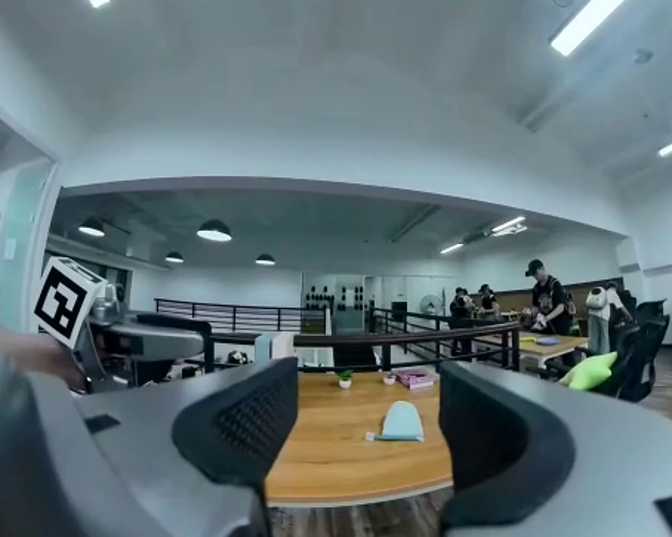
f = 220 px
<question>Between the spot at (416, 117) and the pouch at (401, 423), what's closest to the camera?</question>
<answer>pouch at (401, 423)</answer>
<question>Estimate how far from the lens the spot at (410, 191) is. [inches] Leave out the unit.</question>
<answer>66.3</answer>
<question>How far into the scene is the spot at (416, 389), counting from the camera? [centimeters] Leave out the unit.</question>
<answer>109.0</answer>
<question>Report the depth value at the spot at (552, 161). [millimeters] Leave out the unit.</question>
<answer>1929</answer>
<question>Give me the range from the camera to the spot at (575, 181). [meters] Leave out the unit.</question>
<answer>1.924</answer>
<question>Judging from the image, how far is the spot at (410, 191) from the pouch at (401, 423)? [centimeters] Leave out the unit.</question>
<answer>159.4</answer>
